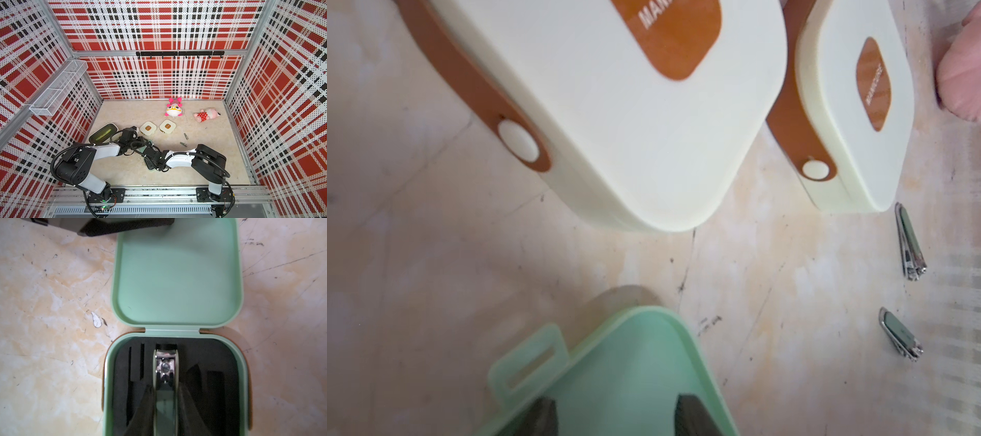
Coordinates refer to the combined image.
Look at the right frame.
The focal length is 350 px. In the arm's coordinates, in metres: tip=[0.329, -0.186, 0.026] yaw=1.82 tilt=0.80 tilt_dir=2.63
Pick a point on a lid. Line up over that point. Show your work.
Lid: at (622, 367)
Spot straight below the gripper: (593, 402)
Offset right in the picture ≈ 0.010 m
Offset up in the picture ≈ 0.008 m
Picture right, in the arm's axes = (cos(yaw), sin(yaw)) = (cos(1.82), sin(1.82)) = (-0.247, 0.969)
Picture up, in the arm's axes = (-sin(yaw), cos(yaw)) = (-0.969, -0.247)
Move = offset right · picture right + offset up · picture up = 0.010 · (-0.247, 0.969) + 0.008 · (-0.969, -0.247) = (-0.010, 0.008) m
Target = tip + move = (0.329, -0.186) + (-0.010, 0.008) = (0.319, -0.178) m
Distance to move = √((-0.010)² + 0.008²) = 0.013 m
Lined up to begin with (within 0.02 m)? 0.013 < 0.02, so yes
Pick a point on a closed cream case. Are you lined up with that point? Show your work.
Closed cream case: at (596, 72)
Spot straight below the gripper: (593, 402)
Offset right in the picture ≈ -0.016 m
Offset up in the picture ≈ 0.080 m
Picture right, in the arm's axes = (cos(yaw), sin(yaw)) = (cos(1.82), sin(1.82)) = (-0.247, 0.969)
Picture up, in the arm's axes = (-sin(yaw), cos(yaw)) = (-0.969, -0.247)
Move = offset right · picture right + offset up · picture up = -0.016 · (-0.247, 0.969) + 0.080 · (-0.969, -0.247) = (-0.074, -0.035) m
Target = tip + move = (0.329, -0.186) + (-0.074, -0.035) = (0.255, -0.221) m
Distance to move = √((-0.074)² + (-0.035)²) = 0.082 m
Lined up (within 0.02 m)? 0.082 ≥ 0.02, so no
